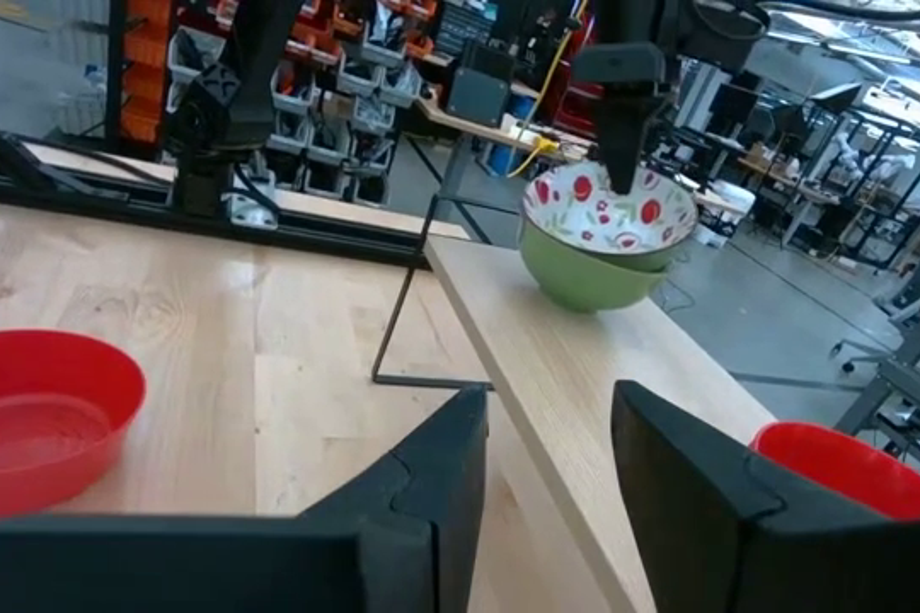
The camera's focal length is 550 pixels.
How far is the red mini bowl @ 43,389 from the end of the gripper fingers? 15.2 inches
Looking at this frame, how far are the fingertips from the patterned bowl @ 622,227? 13.4 inches
